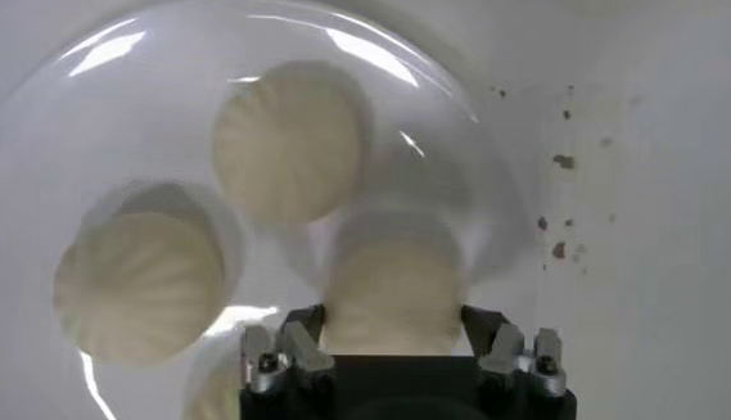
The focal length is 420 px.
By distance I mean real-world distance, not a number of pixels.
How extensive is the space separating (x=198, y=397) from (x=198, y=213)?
0.11 metres

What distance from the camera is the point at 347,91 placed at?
0.789 ft

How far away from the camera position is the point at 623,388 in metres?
0.26

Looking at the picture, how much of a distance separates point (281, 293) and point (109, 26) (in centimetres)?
16.9

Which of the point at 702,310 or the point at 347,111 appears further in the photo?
the point at 702,310

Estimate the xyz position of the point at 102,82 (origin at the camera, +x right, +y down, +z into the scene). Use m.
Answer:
(-0.140, -0.068, 0.226)

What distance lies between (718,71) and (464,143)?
184 mm

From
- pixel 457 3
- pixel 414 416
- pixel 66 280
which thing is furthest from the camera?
pixel 457 3

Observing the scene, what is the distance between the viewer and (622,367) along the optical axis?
0.26m

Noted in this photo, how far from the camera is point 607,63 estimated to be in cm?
26.4

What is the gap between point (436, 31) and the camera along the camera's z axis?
25.8cm

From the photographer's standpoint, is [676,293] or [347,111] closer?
[347,111]

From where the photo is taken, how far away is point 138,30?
0.22 meters

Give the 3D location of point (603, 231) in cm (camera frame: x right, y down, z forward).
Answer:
(15.2, 1.4, 26.4)

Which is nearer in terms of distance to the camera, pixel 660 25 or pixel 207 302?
pixel 207 302

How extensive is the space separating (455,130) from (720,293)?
0.686ft

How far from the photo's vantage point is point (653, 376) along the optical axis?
26.5 cm

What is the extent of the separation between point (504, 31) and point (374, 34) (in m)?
0.09

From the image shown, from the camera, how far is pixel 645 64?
0.873ft

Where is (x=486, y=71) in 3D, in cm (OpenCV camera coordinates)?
(7.5, -8.6, 26.0)

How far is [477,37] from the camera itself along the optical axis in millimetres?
259

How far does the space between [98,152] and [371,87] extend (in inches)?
6.10

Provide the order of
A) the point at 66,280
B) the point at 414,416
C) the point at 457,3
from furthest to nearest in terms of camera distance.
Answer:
the point at 457,3 > the point at 66,280 > the point at 414,416
